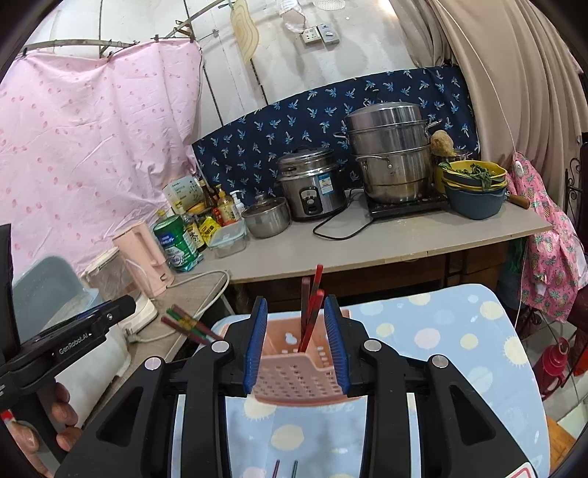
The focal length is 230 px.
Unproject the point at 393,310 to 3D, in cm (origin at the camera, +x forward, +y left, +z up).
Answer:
(41.9, -19.8, -12.7)

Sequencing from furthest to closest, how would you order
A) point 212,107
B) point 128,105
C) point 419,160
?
point 212,107
point 128,105
point 419,160

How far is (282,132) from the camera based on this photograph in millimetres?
981

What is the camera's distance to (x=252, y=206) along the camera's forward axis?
2.922ft

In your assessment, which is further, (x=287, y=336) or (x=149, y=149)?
(x=149, y=149)

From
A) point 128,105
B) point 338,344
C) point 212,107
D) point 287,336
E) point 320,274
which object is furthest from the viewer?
point 212,107

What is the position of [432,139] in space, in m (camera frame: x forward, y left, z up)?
(0.659, -0.504, 0.397)

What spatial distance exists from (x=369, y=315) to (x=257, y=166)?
943 millimetres

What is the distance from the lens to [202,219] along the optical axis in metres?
0.977

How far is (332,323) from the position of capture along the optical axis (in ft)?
0.322

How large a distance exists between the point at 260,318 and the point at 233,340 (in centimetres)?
2.1

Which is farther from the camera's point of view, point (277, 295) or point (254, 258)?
point (277, 295)

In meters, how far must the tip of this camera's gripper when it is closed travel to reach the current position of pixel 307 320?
0.106

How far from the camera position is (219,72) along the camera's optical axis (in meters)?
0.948

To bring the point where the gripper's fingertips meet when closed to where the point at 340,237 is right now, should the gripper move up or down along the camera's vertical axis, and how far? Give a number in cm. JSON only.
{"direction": "up", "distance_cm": 6.7}

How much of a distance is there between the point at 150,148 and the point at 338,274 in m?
0.979

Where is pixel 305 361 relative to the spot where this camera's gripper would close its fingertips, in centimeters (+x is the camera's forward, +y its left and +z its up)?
(10.9, -1.1, -9.5)

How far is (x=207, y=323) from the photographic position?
1.929 feet

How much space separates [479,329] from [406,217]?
18.34 inches

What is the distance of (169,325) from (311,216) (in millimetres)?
698

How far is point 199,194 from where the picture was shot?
115.2 cm

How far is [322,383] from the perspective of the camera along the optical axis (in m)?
0.265

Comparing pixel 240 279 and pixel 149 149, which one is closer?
pixel 240 279

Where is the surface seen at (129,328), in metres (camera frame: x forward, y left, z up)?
(0.463, 0.446, -0.219)

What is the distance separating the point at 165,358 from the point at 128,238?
400mm

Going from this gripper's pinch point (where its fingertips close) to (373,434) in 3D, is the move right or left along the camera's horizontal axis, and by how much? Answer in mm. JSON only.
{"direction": "right", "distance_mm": 19}

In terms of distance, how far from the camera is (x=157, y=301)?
0.616 metres
